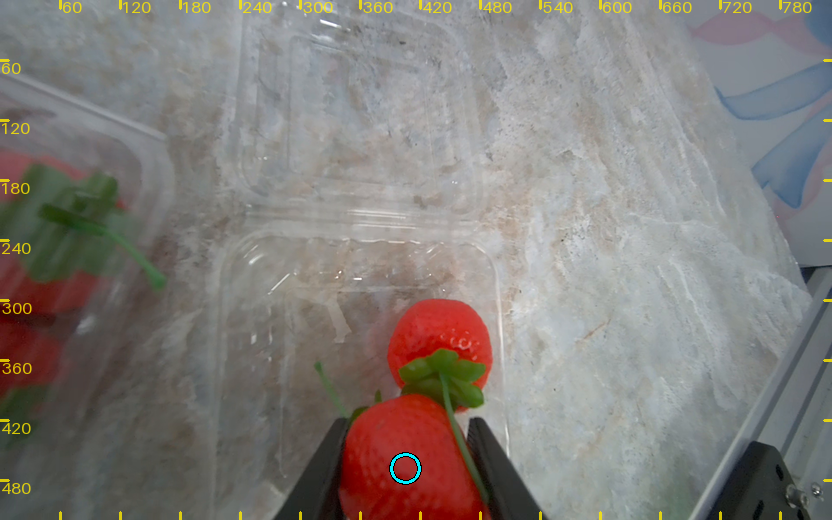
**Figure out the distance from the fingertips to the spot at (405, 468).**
0.025 meters

